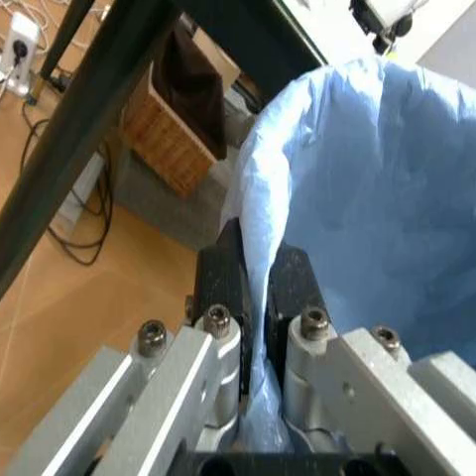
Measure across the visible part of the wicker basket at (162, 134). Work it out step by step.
True span ≈ 18.3 cm
Edge pixels: (137, 152), (183, 121)
Span in pixels = √((183 - 137)² + (152 - 121)²) = 55 px
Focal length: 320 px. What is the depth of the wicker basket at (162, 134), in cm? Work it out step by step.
Depth = focal length × true span / span in pixels = 320 × 18.3 / 55 = 106.5 cm
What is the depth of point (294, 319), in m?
0.091
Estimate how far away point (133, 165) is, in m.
1.073
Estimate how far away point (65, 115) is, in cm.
29.0
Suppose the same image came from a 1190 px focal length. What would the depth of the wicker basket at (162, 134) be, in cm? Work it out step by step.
Depth = focal length × true span / span in pixels = 1190 × 18.3 / 55 = 395.9 cm
